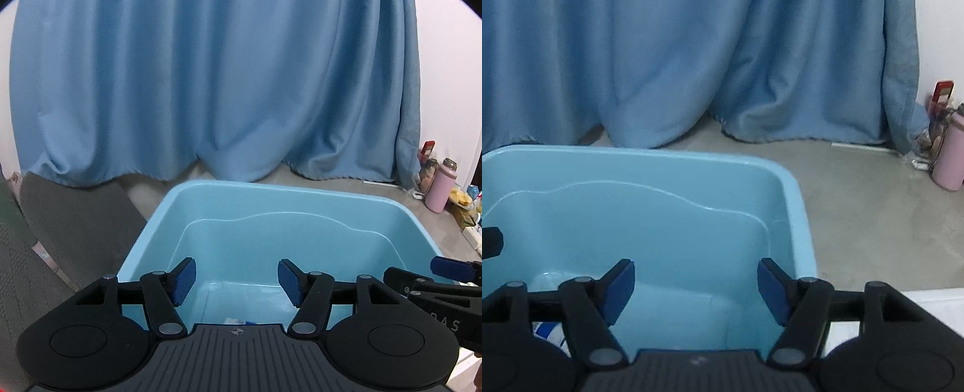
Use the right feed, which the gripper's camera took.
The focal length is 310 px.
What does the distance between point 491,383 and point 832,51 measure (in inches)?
30.39

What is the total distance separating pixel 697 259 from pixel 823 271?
18.3 centimetres

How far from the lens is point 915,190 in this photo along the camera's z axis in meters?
0.578

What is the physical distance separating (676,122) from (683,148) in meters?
0.060

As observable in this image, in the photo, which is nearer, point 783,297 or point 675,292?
point 783,297

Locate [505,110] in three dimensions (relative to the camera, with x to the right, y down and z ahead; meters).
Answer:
(-0.583, -0.231, 0.673)

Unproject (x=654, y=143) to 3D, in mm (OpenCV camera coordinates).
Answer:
(-147, -113, 655)

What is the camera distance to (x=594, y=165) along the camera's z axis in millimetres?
290

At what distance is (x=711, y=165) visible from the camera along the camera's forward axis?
279 mm

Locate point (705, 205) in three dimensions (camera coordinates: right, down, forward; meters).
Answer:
(-0.016, 0.009, 0.294)

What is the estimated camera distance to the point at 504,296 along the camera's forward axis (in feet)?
0.230

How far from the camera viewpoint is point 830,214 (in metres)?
0.502

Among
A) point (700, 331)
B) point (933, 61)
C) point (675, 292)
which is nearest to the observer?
point (700, 331)

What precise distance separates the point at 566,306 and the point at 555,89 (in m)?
0.750

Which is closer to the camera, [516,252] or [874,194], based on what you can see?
[516,252]

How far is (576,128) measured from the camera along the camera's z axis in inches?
29.19

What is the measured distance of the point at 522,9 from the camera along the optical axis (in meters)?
0.554

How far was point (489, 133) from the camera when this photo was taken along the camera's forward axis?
66.8 centimetres

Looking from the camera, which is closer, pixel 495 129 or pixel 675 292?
pixel 675 292

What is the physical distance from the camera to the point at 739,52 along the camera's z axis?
0.626 meters

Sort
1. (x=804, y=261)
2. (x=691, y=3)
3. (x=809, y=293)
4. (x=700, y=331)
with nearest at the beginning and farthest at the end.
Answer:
(x=809, y=293), (x=804, y=261), (x=700, y=331), (x=691, y=3)

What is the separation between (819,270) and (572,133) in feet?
2.221

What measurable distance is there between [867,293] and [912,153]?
718 millimetres
